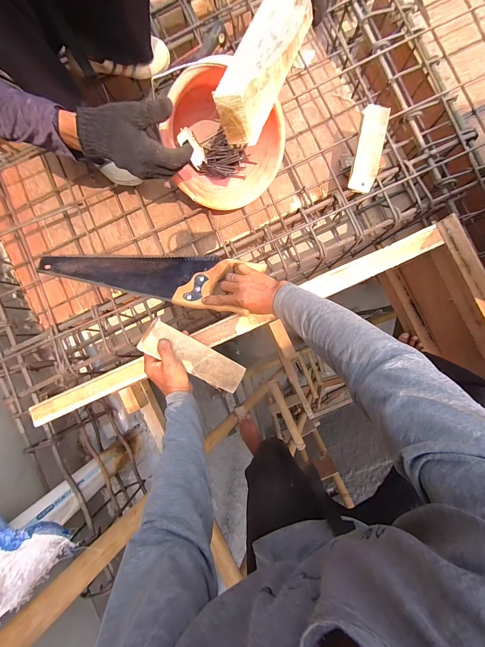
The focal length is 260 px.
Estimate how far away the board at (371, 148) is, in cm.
56.6
